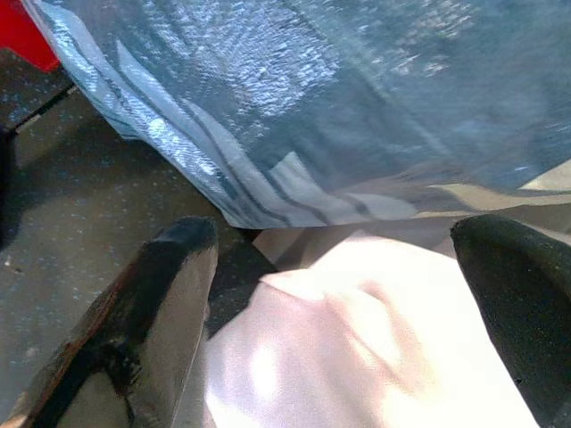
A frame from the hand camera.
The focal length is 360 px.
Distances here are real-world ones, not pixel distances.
How far is point column 191, row 170 located from point column 35, row 316? Say it as you would aloud.
Answer: Thirty-four centimetres.
Locate the blue tarp with one point.
Answer: column 313, row 98
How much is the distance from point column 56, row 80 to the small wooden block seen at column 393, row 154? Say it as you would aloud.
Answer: Not in frame.
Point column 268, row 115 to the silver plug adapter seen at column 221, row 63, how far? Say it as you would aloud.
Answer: Not in view.
depth of point column 298, row 171
Say it as you would aloud.
Answer: Twenty-two centimetres.
